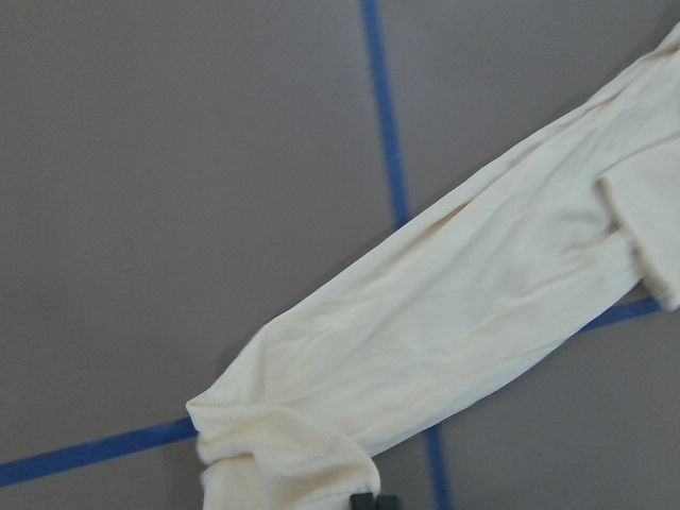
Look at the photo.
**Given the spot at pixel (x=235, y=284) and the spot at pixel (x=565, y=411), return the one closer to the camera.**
the spot at pixel (x=235, y=284)

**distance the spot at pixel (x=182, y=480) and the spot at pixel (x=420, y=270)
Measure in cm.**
about 15.7 centimeters

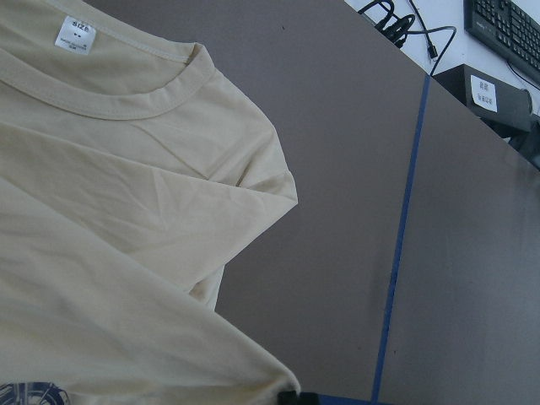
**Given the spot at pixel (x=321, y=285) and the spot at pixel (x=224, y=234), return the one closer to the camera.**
the spot at pixel (x=224, y=234)

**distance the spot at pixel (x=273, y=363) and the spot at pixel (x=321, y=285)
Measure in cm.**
about 17.1 centimeters

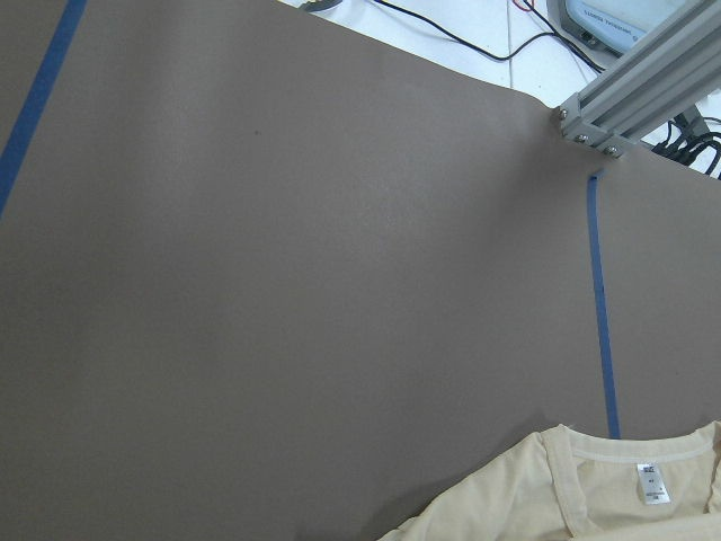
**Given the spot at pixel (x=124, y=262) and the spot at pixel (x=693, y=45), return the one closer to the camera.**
the spot at pixel (x=124, y=262)

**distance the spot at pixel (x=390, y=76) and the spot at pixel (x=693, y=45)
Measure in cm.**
about 20.6 centimeters

